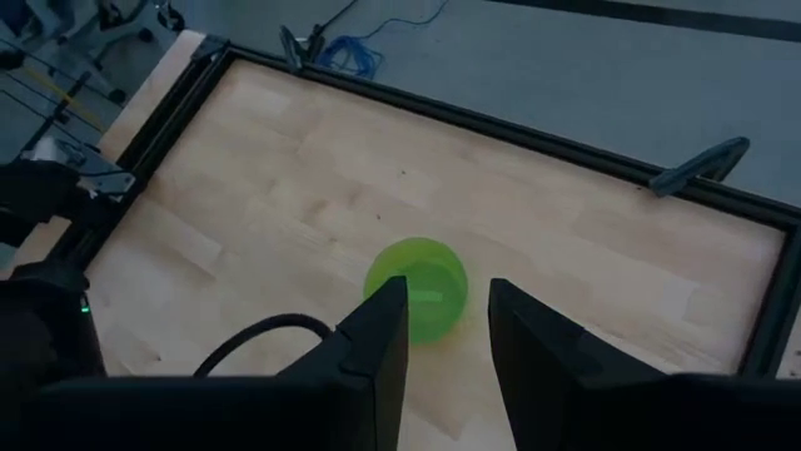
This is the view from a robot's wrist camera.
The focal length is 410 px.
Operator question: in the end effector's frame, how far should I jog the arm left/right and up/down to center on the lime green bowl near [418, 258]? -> right: 0.007 m, down: 0.158 m
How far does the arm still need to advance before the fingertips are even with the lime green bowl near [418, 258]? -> about 0.361 m
